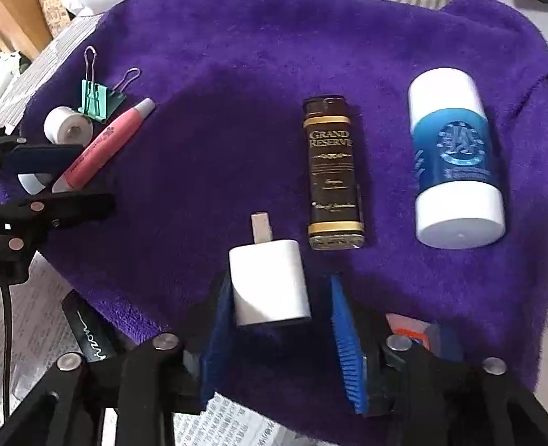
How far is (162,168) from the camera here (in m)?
0.174

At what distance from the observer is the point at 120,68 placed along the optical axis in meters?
0.228

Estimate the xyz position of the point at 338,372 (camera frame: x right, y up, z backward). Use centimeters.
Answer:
(2.4, -5.8, -11.5)

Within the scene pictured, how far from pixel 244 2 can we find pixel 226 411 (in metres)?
0.243

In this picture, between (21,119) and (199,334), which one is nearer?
(199,334)

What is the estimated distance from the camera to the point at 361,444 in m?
0.096

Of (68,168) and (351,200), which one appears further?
(68,168)

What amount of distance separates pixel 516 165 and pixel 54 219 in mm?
222

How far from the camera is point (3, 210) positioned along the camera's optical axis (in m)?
0.111

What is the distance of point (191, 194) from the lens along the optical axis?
0.163 m

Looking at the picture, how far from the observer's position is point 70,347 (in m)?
0.149

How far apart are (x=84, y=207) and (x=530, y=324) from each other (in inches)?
7.98

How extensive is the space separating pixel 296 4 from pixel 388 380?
20.8 cm

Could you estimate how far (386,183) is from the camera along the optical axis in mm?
143

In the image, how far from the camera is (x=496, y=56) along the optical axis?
0.428 feet

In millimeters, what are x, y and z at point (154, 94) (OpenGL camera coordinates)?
(-83, 88, -202)

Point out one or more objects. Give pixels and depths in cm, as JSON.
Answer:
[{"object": "dark Grand Reserve tube", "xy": [334, 177], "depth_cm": 13.9}, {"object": "white plug charger", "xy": [271, 285], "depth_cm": 11.0}, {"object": "white-and-blue bottle", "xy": [458, 161], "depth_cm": 10.4}]

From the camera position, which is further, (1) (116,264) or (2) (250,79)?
(2) (250,79)
